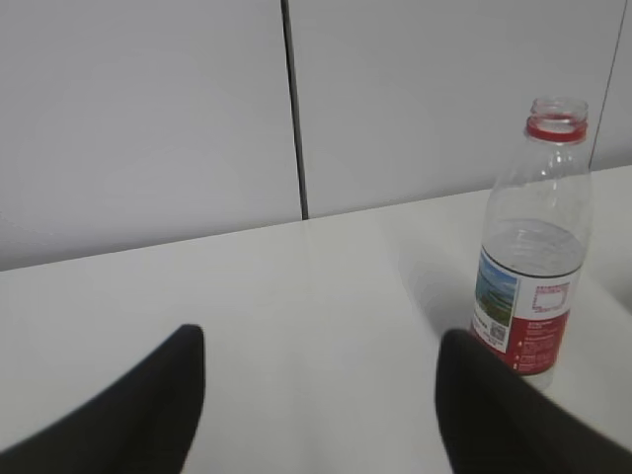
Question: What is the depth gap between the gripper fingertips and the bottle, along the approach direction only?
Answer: about 6.5 inches

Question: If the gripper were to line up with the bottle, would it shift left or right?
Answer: right

